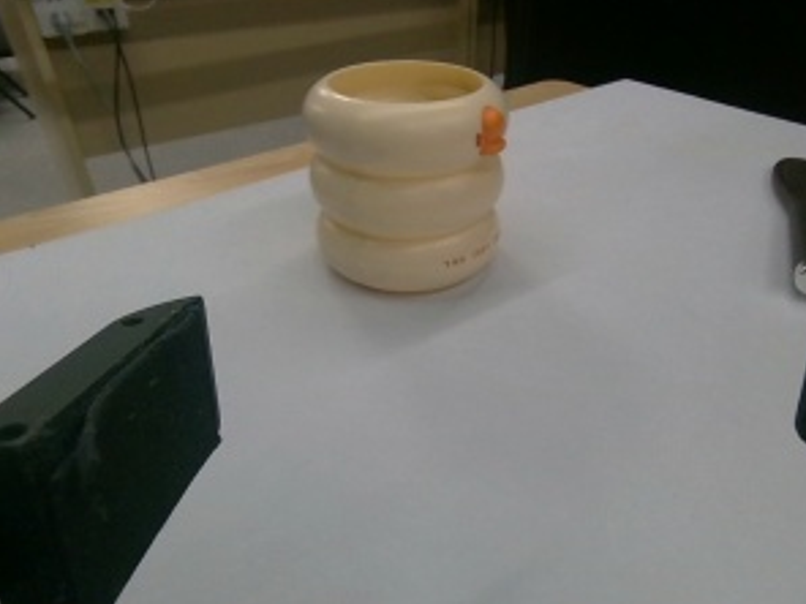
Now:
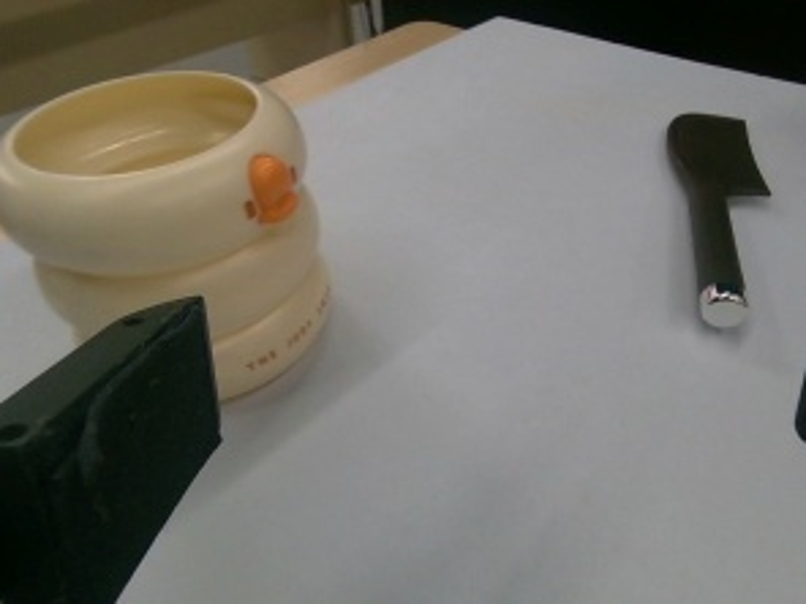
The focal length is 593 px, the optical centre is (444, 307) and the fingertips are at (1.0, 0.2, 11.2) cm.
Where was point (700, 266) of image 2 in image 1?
[795, 253]
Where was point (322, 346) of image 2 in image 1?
[489, 271]
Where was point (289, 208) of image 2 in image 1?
[499, 148]
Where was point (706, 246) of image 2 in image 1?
[802, 238]
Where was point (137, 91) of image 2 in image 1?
[391, 71]
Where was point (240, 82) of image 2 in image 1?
[465, 71]
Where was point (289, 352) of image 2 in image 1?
[473, 262]
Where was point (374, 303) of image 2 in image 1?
[527, 252]
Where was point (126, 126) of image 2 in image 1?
[380, 93]
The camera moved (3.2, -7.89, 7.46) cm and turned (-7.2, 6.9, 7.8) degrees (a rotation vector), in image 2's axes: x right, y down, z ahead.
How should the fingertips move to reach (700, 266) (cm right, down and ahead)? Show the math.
In image 1: (795, 253)
Lens distortion: small
With the camera's turn undone = (795, 253) rotated by (7.2, -6.9, -7.8) degrees = (697, 141)
Parallax in y = 141 − 266 = -125 px
Pixels from centre = 141 − 307 = -166 px
Depth = (focal length × move down − pixels from centre × move ahead) ÷ parallax = (593 × (-7.89) − (-166) × 7.46) ÷ (-125) = (-4678.77 − (-1238.36)) ÷ (-125) = -3440.41 ÷ (-125) = 27.5 cm
Right of the camera = (x − centre x) × depth ÷ focal length = (700 − 444) × 27.5 ÷ 593 = 11.9 cm
Down from the camera = (y − centre y) × depth ÷ focal length = (266 − 307) × 27.5 ÷ 593 = -1.9 cm
From the fingertips = (right, down, depth) − fingertips = (11.9, -1.9, 27.5) − (1.0, 0.2, 11.2) = (10.9, -2.1, 16.3) cm
Between the fingers? no
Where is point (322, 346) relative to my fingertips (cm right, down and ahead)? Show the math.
In image 1: (489, 271)
Lens distortion: small
With the camera's turn undone = (489, 271) rotated by (7.2, -6.9, -7.8) degrees = (407, 194)
Parallax in y = 194 − 346 = -152 px
Pixels from centre = 194 − 307 = -113 px
Depth = (focal length × move down − pixels from centre × move ahead) ÷ parallax = (593 × (-7.89) − (-113) × 7.46) ÷ (-152) = (-4678.77 − (-842.98)) ÷ (-152) = -3835.79 ÷ (-152) = 25.2 cm
Right of the camera = (x − centre x) × depth ÷ focal length = (322 − 444) × 25.2 ÷ 593 = -5.2 cm
Down from the camera = (y − centre y) × depth ÷ focal length = (346 − 307) × 25.2 ÷ 593 = 1.7 cm
From the fingertips = (right, down, depth) − fingertips = (-5.2, 1.7, 25.2) − (1.0, 0.2, 11.2) = (-6.2, 1.5, 14.0) cm
Between the fingers? no
